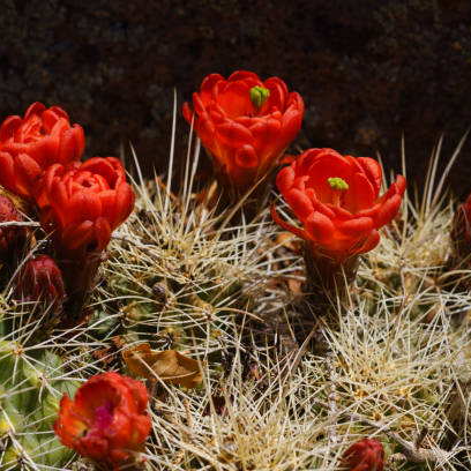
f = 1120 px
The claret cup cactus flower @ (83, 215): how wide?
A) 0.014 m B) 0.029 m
B)
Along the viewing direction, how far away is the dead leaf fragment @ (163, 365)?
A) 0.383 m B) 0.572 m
A)
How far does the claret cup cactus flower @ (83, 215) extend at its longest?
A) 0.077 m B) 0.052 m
B)
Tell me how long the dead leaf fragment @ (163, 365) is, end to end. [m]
0.028 m
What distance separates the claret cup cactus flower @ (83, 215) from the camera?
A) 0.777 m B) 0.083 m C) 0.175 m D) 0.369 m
D)
